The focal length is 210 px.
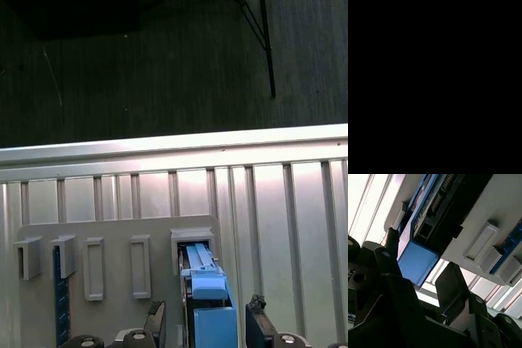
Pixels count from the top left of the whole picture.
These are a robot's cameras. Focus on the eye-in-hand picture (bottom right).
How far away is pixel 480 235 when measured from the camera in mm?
289

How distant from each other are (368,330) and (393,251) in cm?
6.4

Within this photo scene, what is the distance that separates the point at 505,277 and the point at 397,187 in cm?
19.3

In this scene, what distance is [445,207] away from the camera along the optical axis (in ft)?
0.415

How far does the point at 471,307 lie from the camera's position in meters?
0.112

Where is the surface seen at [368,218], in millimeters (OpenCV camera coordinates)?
(-88, -56, 276)

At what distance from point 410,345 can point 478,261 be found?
259 millimetres

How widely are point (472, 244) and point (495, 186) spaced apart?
75 mm

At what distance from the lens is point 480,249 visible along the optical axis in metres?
0.299

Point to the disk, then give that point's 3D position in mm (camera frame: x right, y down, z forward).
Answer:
(417, 262), at (-11, 1, 138)

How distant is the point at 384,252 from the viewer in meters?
0.111

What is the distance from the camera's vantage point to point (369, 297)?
3.76 inches

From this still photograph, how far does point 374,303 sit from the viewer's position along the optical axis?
0.089 metres

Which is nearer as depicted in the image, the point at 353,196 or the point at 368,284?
the point at 368,284

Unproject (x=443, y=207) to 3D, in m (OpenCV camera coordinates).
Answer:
(0.005, -0.031, 0.127)

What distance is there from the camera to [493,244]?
11.99 inches

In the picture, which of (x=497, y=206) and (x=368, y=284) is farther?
(x=497, y=206)
